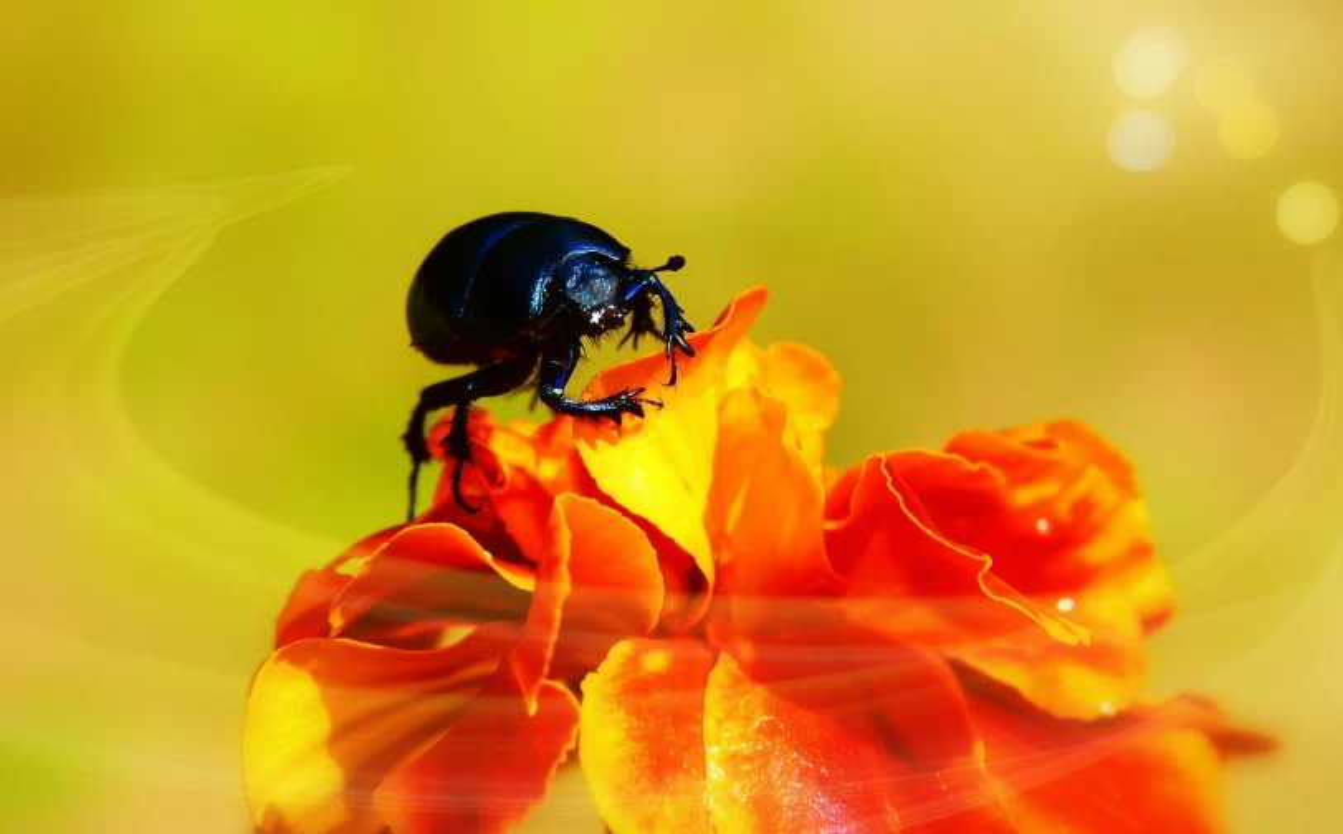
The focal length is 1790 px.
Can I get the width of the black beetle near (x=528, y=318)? 0.011 metres
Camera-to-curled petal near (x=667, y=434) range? 0.093 metres
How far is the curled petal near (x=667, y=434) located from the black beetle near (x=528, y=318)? 0.009 metres
